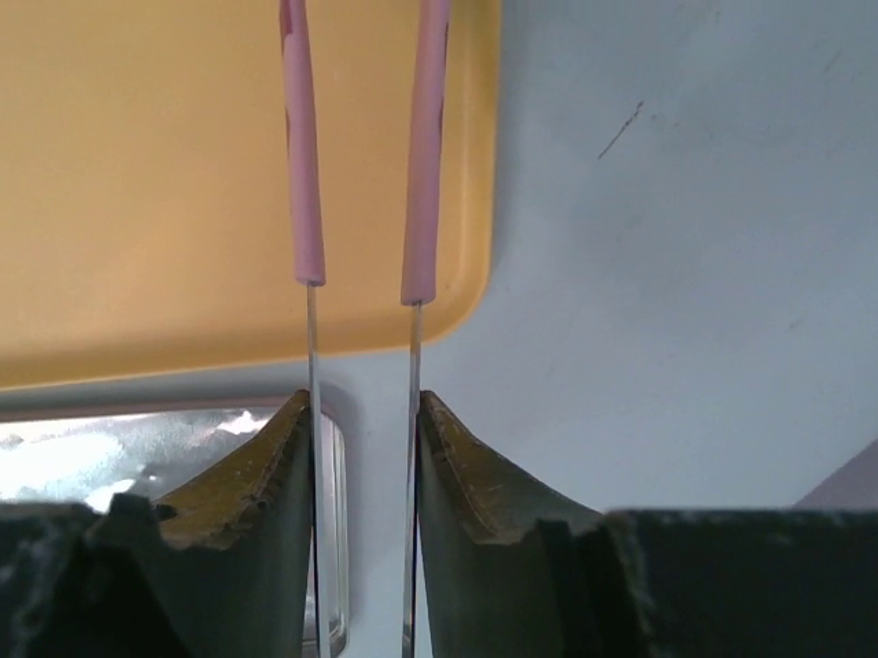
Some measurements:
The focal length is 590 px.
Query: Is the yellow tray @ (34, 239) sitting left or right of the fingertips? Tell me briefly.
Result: Left, that's it.
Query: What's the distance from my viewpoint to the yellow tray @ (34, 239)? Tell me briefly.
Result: Estimated at 22.3 cm.
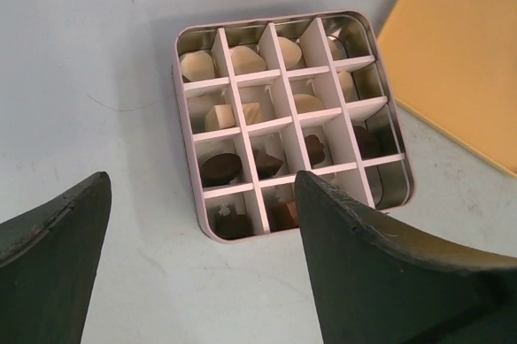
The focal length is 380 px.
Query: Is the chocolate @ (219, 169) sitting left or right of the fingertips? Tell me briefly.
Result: Right, that's it.
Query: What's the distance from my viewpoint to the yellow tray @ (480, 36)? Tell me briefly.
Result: Estimated at 42.0 cm.
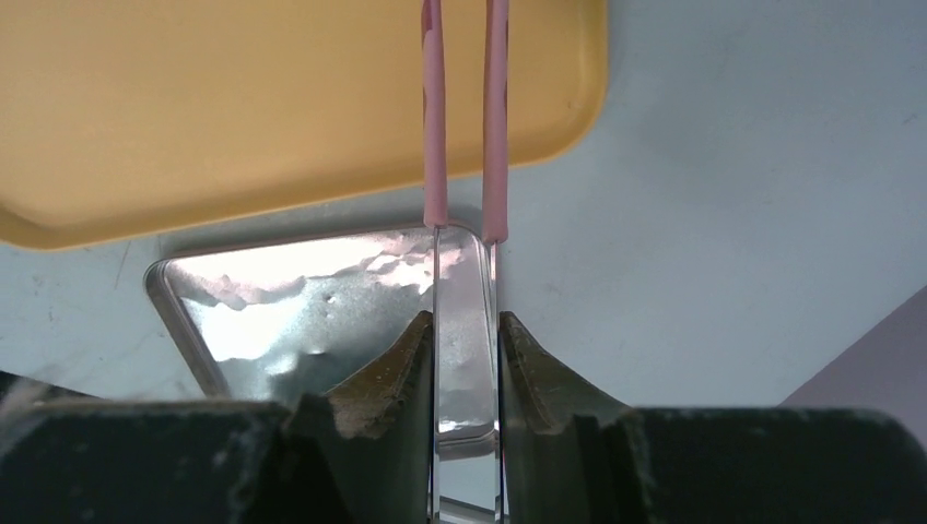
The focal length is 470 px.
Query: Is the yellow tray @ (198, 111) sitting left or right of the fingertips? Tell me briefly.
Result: Left, that's it.
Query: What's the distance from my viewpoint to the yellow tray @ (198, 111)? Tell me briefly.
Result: Estimated at 21.3 cm.
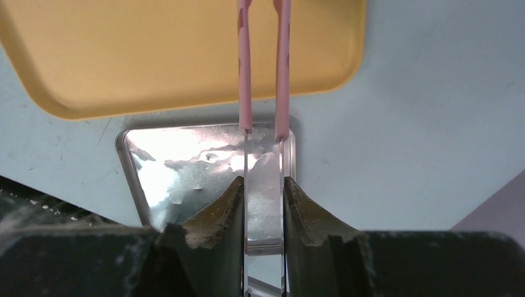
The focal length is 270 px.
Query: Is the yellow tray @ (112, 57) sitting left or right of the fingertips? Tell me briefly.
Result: Left, that's it.
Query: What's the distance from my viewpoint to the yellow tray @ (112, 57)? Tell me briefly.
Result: Estimated at 24.1 cm.
